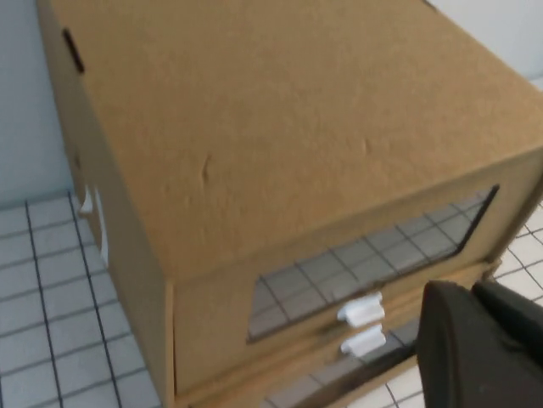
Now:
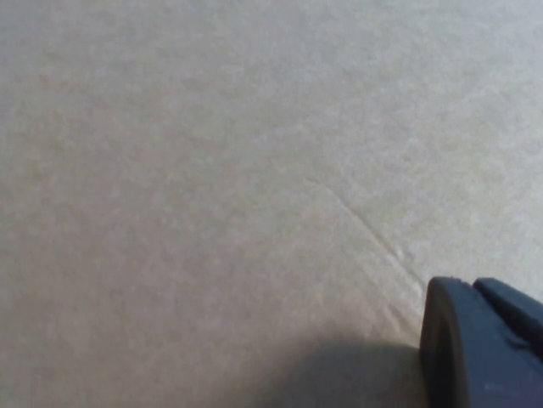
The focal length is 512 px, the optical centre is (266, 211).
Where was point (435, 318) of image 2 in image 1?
on the gripper
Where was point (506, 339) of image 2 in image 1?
on the gripper
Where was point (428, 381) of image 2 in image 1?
on the gripper
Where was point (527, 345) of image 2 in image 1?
on the gripper
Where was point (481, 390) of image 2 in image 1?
on the gripper
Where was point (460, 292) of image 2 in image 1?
on the gripper
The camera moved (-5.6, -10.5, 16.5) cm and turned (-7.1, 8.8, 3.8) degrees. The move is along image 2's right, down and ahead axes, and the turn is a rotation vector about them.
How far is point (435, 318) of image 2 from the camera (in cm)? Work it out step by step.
Match in image 1: it moves with the camera, so can't triangulate
Depth ≈ 10.7 cm
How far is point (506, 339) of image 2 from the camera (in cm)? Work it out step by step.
Match in image 1: it moves with the camera, so can't triangulate
Depth ≈ 8.8 cm
